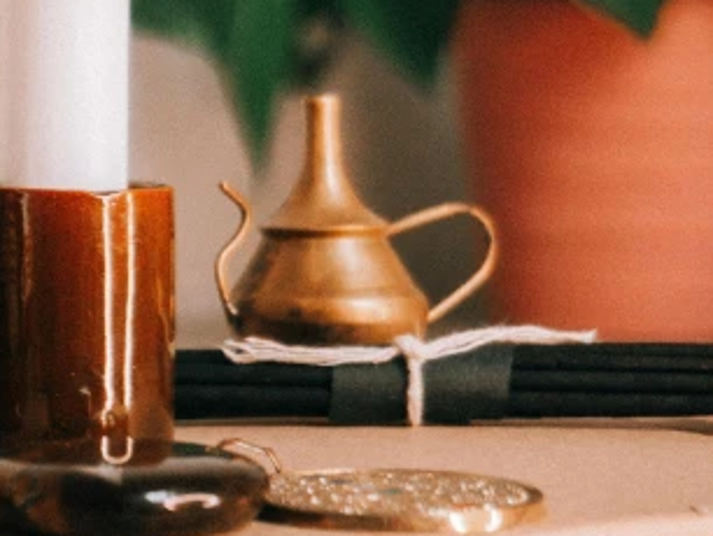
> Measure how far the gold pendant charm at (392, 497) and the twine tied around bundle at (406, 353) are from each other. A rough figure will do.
Around 4 in.
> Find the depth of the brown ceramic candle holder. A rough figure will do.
Around 19 in.
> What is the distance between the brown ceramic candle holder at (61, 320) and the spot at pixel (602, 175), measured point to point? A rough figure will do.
Around 10 in.
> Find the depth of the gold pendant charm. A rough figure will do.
Around 18 in.
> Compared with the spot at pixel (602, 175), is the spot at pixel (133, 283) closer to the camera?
Yes.
